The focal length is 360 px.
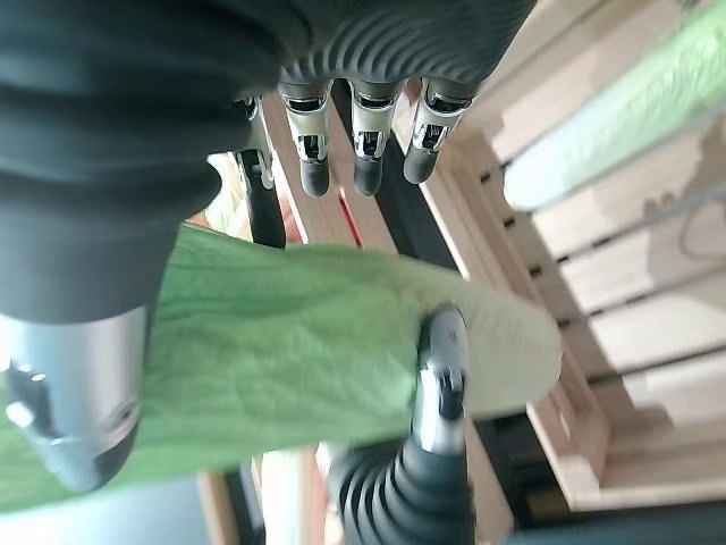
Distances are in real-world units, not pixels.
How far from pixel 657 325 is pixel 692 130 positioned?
222mm

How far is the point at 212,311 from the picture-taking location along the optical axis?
103 mm

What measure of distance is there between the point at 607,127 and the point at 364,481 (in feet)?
1.45

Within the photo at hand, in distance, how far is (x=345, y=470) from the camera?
0.562 ft

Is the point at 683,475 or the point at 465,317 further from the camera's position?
the point at 683,475

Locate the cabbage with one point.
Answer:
[273, 357]

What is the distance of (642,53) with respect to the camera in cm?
42.1

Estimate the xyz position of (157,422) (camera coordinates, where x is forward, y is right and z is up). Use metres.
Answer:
(0.095, -0.048, -0.035)

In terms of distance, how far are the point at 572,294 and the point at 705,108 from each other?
235mm

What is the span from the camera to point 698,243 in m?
0.41

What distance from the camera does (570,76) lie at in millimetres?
466

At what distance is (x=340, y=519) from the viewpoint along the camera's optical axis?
16.6cm

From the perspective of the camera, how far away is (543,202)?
46.1 centimetres

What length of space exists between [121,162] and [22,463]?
0.09 meters

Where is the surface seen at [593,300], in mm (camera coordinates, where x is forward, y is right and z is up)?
(475, 326, -15)

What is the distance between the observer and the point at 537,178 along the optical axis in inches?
17.79

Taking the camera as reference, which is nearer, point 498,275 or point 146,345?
point 146,345

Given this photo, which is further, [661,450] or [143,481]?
[661,450]
